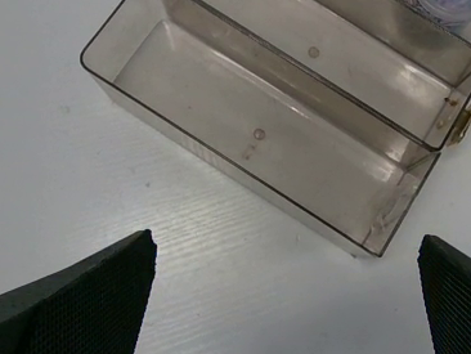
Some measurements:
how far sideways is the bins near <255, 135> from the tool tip About 3.3 centimeters to the left.
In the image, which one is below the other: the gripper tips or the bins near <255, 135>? In the image, the gripper tips are below the bins near <255, 135>.
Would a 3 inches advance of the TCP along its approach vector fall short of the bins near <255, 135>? Yes.
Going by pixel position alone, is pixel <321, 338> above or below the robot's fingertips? Pixel <321, 338> appears below the robot's fingertips in the picture.
